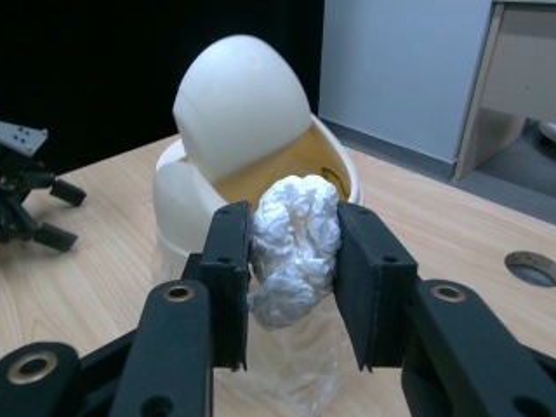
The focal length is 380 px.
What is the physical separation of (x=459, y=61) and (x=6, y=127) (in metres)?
1.502

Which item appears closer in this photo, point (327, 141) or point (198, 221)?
point (198, 221)

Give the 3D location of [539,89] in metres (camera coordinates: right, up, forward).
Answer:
(0.883, 0.403, 1.312)

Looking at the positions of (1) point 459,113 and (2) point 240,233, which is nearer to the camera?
(2) point 240,233

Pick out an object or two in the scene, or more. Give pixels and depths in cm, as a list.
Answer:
- cream bin [191,204]: 19.2 cm
- crumpled white paper ball [292,249]: 9.5 cm

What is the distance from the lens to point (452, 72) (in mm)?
1470

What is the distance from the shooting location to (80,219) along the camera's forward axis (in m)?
0.469

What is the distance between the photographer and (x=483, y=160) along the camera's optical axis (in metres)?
1.760

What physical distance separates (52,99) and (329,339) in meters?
0.845

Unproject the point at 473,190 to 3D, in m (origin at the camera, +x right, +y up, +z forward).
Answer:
(0.808, 0.076, 1.601)

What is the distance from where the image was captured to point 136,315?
340mm

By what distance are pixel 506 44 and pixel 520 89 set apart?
0.535ft

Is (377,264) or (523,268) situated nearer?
(377,264)

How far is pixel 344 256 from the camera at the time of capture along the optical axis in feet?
0.302

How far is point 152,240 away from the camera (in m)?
0.430

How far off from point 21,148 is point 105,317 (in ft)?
0.619

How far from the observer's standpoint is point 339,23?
1728mm

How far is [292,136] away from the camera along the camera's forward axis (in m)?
0.209
